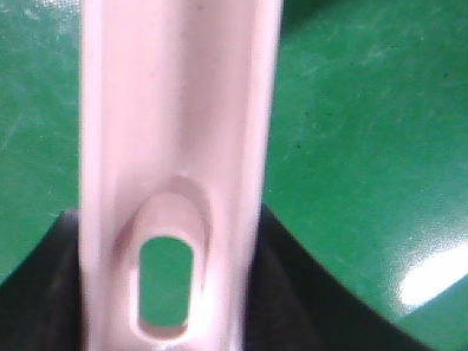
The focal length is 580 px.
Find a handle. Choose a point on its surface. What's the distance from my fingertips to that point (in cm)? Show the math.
Where the fingertips would meet: pixel (164, 246), depth ≈ 12.0 cm
Handle: pixel (179, 79), depth ≈ 11.2 cm
Ahead = object depth − fingertip depth = 11.2 − 12.0 = -0.8 cm
Right of the fingertips ≈ 0.3 cm
Down from the fingertips ≈ -3.4 cm
Distance = √(ahead² + right² + down²) = √((-0.8)² + 0.3² + (-3.4)²) = 3.5 cm
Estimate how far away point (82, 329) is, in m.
0.07
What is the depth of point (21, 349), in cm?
7.3
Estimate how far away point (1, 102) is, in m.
0.20
